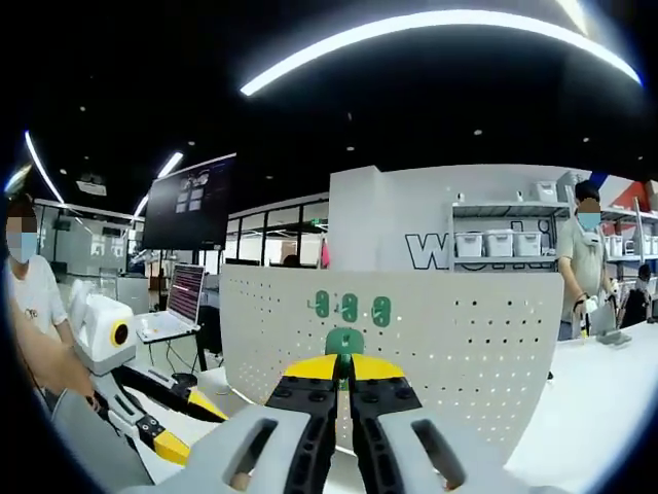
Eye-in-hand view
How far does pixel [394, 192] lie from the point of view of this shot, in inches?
115.6 inches

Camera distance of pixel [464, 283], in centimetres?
24.9 centimetres

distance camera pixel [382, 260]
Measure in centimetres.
289.0 centimetres

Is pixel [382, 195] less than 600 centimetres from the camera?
yes

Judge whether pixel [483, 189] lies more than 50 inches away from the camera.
yes

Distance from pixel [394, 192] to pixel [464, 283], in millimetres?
2891 millimetres

